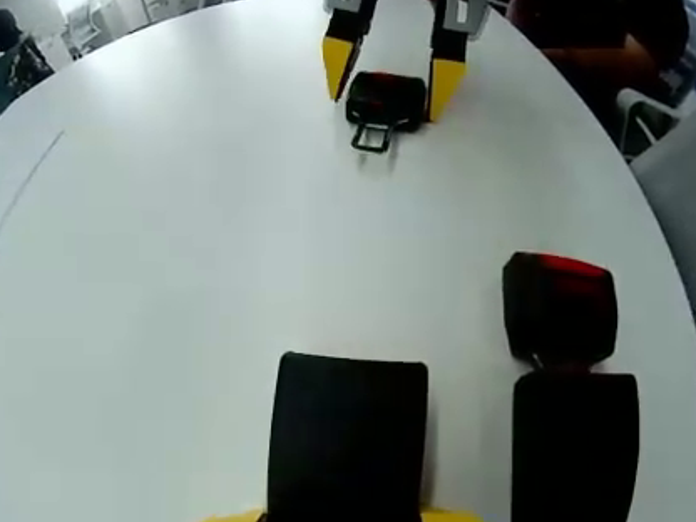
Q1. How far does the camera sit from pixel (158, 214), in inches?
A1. Approximately 7.7 in.

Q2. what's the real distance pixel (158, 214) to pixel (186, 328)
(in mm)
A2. It's about 86 mm.

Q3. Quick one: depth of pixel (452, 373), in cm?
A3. Close to 14.0 cm.

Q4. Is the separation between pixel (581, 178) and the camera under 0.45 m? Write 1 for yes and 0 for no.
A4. 1

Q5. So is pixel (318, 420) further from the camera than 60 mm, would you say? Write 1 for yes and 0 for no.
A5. 1

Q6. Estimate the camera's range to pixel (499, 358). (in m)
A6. Somewhere near 0.143 m.

